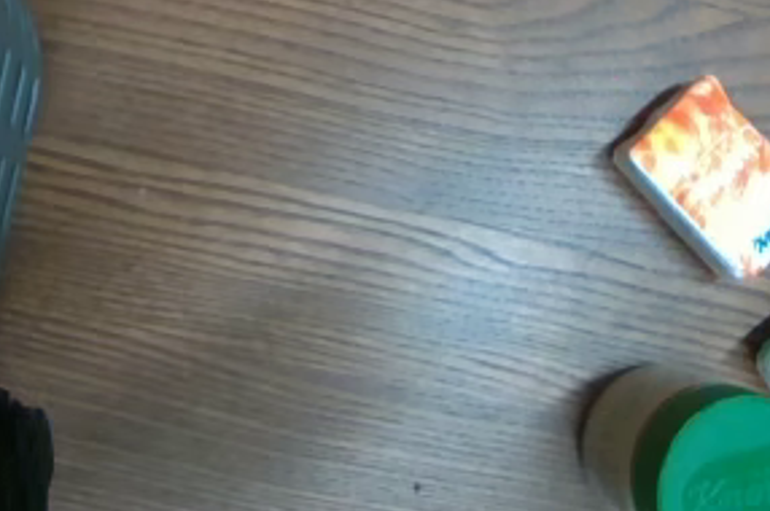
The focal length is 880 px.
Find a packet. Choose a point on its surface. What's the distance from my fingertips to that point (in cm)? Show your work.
Where the fingertips would meet: pixel (436, 440), depth: about 9.5 cm
Packet: pixel (701, 160), depth: about 36.6 cm
Ahead = object depth - fingertip depth = 36.6 - 9.5 = 27.1 cm
Right of the fingertips: about 10.8 cm
Down from the fingertips: about -2.2 cm
Total distance = sqrt(ahead^2 + right^2 + down^2) = sqrt(27.1^2 + 10.8^2 + (-2.2)^2) = 29.3 cm
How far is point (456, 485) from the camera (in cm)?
36.1
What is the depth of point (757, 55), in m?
0.409
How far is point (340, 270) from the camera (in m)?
0.368
